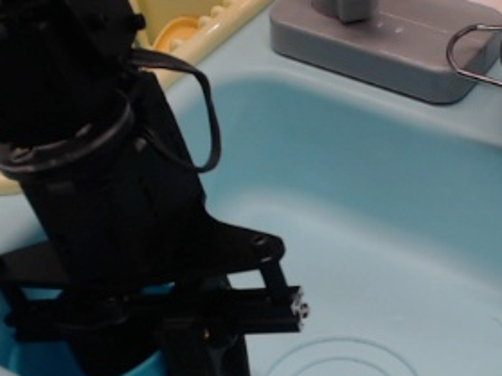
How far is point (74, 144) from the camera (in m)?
0.28
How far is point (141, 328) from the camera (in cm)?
33.4
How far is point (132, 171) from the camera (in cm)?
30.5
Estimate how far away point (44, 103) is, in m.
0.28
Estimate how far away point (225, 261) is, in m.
0.31
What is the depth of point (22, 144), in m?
0.29
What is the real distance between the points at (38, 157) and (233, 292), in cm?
7.1
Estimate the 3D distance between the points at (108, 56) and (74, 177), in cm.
3.4
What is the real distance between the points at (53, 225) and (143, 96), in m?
0.04
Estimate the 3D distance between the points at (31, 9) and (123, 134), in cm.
3.9
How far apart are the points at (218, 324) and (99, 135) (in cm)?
6.9
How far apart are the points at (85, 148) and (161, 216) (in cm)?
4.2
